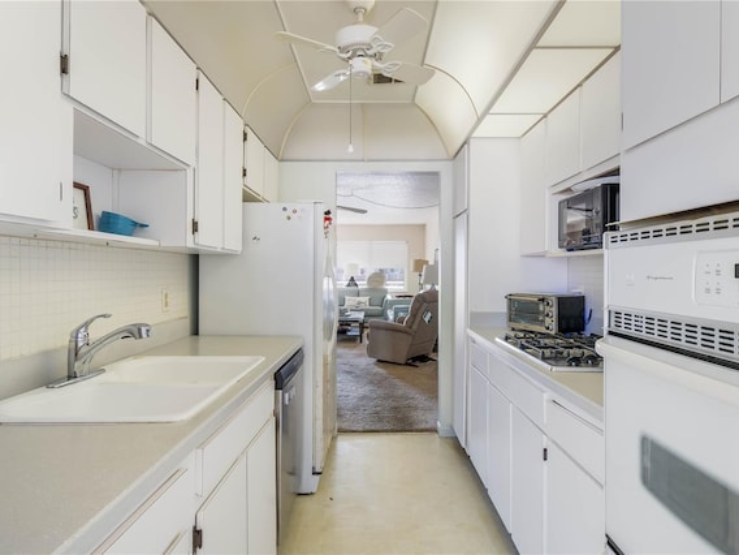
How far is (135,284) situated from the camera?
183 centimetres

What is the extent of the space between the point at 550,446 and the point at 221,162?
196 cm

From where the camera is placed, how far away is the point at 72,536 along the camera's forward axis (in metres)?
0.57

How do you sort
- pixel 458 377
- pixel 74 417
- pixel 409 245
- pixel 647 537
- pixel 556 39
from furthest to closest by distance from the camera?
pixel 409 245 > pixel 458 377 > pixel 556 39 > pixel 74 417 > pixel 647 537

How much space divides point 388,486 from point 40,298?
2.01m

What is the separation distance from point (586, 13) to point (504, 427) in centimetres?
176

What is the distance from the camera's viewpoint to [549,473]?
1.35 metres

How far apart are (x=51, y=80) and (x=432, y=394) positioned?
12.7 ft

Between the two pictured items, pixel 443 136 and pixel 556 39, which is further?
pixel 443 136

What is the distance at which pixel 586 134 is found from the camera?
1.68m

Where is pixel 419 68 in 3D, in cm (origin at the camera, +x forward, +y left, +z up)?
(191, -26, 106)

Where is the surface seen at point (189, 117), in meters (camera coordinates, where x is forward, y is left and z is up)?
(1.61, 0.75, 0.66)

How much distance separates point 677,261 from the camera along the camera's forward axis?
67 cm

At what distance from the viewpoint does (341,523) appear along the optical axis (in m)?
2.02

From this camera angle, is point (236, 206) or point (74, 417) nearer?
point (74, 417)

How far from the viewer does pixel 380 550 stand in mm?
1813

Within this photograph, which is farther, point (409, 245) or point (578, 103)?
point (409, 245)

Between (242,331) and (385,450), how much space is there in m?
1.39

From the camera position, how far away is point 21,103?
86cm

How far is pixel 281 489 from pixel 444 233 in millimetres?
2170

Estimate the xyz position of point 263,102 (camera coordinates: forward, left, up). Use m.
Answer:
(2.56, 0.71, 1.17)

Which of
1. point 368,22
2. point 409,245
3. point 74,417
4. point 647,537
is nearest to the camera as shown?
point 647,537

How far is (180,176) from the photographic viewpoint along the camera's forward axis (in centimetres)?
162
